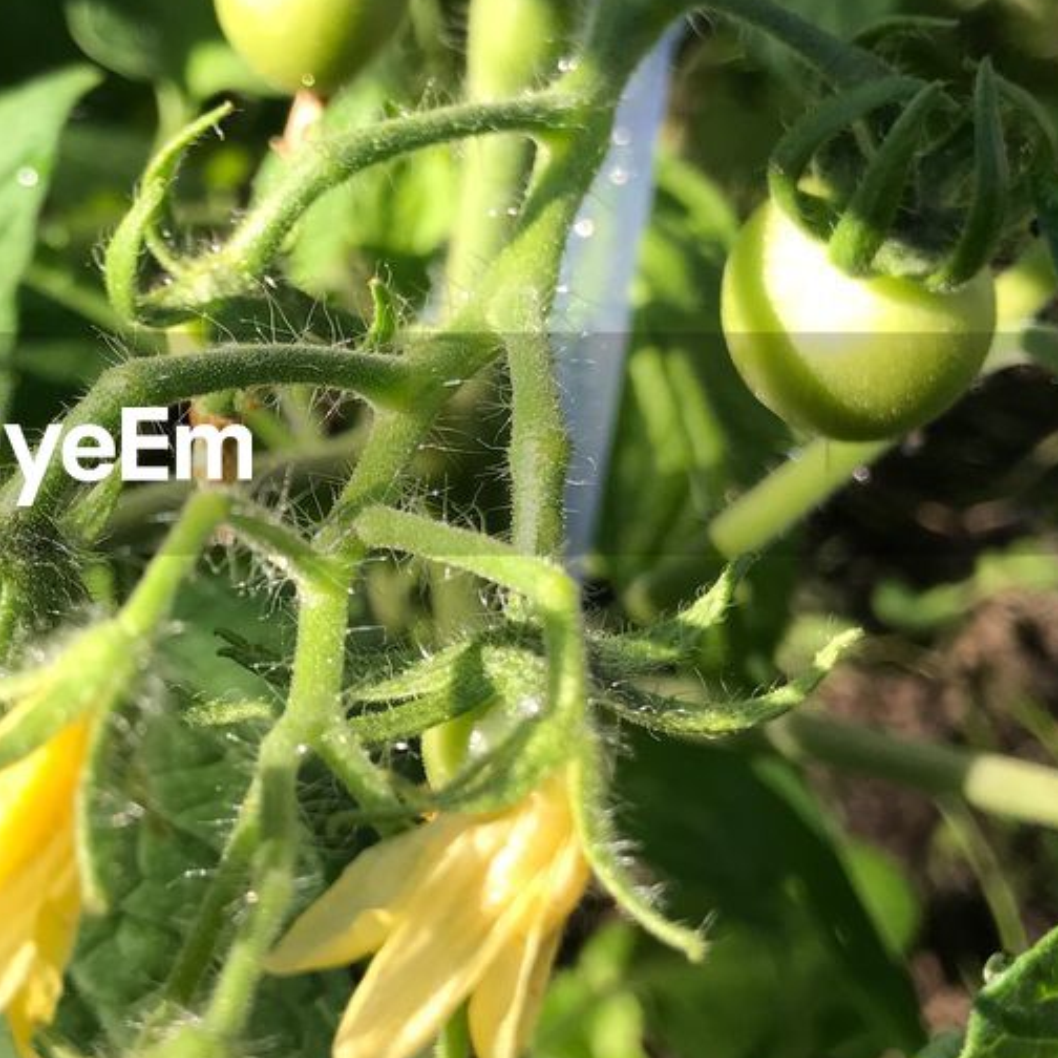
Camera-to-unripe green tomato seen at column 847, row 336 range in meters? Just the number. 0.192
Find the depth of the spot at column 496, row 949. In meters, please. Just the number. 0.149
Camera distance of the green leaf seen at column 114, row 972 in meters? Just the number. 0.189
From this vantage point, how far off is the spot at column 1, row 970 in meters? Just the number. 0.146
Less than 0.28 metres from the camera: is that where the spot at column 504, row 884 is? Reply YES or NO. YES
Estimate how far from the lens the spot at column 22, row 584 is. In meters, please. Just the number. 0.163
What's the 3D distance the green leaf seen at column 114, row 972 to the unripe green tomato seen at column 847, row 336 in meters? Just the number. 0.067
